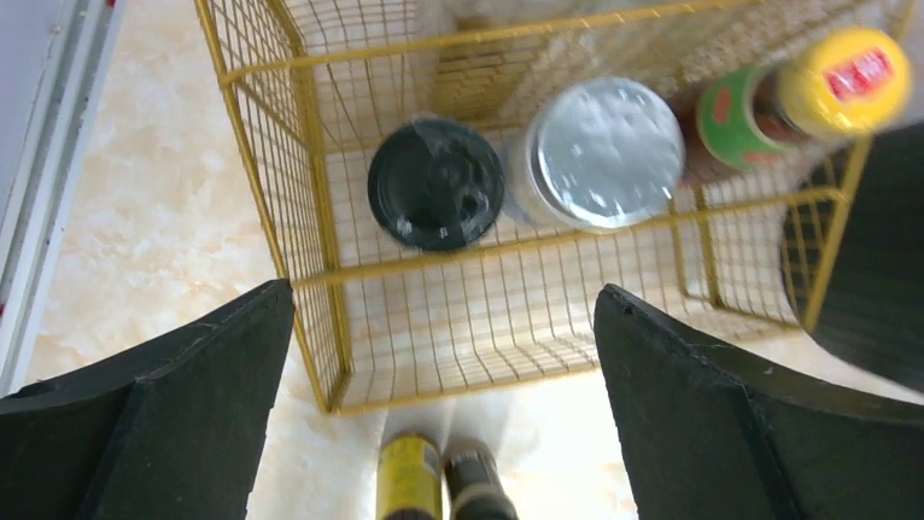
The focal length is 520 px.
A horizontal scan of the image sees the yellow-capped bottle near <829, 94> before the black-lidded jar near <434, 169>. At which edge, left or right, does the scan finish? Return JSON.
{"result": "left"}
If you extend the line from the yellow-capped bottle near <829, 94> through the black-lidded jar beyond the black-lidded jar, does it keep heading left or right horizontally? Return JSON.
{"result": "left"}
